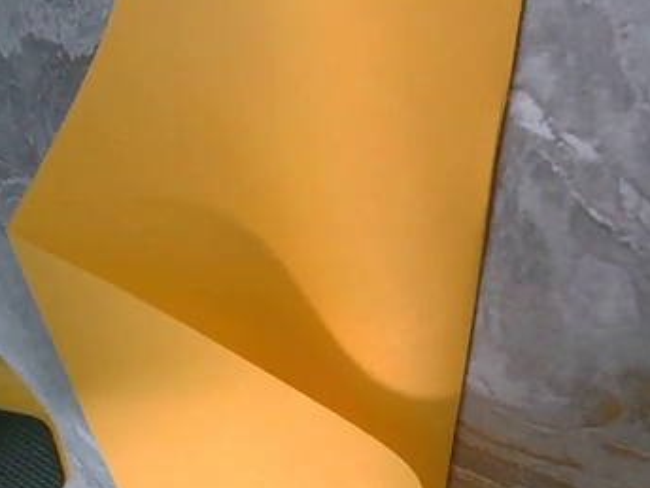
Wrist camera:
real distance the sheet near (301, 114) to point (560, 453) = 6.2 centimetres
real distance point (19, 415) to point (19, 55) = 9.5 centimetres
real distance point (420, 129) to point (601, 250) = 3.0 centimetres
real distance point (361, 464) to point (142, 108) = 7.9 centimetres
